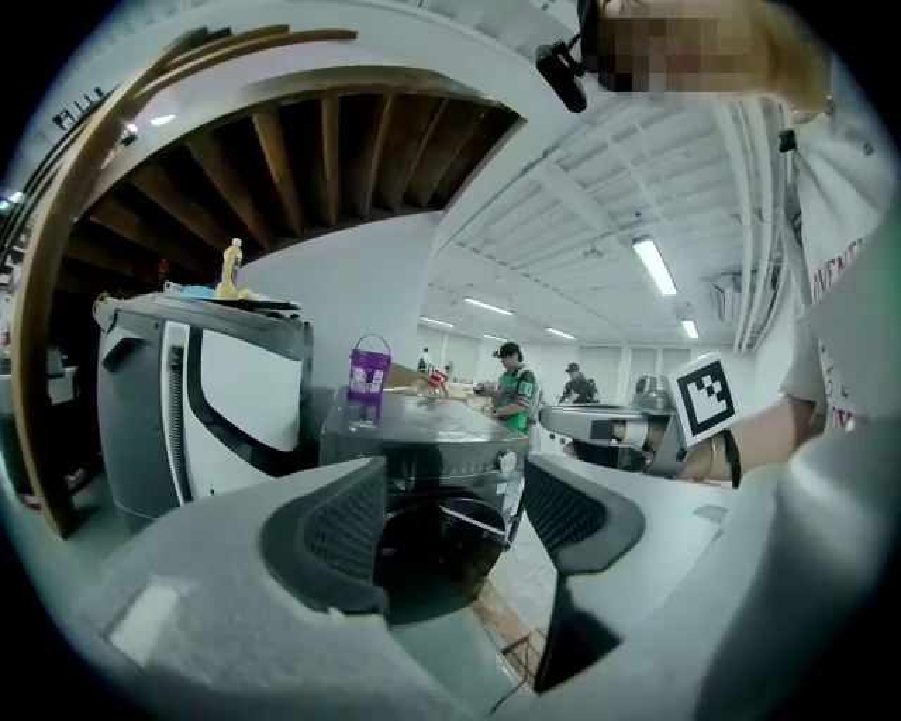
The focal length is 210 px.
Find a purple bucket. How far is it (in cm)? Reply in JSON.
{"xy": [370, 366], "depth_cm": 74.7}
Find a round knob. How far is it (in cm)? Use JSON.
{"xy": [504, 459], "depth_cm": 56.4}
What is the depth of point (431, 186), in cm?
146.6
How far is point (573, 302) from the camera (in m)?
3.70
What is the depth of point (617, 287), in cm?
269.4
